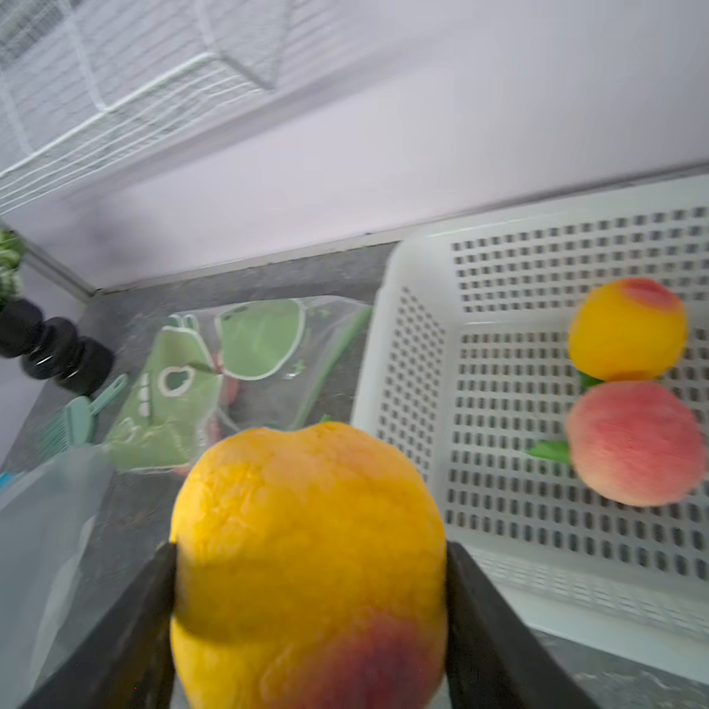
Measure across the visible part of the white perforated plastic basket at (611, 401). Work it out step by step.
True size ≈ 26.6 cm
Edge pixels: (611, 191), (611, 651)
Apparent size = 651 - 191 = 460 px
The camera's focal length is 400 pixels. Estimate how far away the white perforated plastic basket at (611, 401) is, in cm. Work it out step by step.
Depth = focal length × true size / apparent size = 400 × 26.6 / 460 = 23.1 cm
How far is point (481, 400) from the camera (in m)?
0.363
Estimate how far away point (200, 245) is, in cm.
67.7
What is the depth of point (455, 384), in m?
0.380
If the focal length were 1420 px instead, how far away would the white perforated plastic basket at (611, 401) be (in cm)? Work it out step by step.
Depth = focal length × true size / apparent size = 1420 × 26.6 / 460 = 82.1 cm
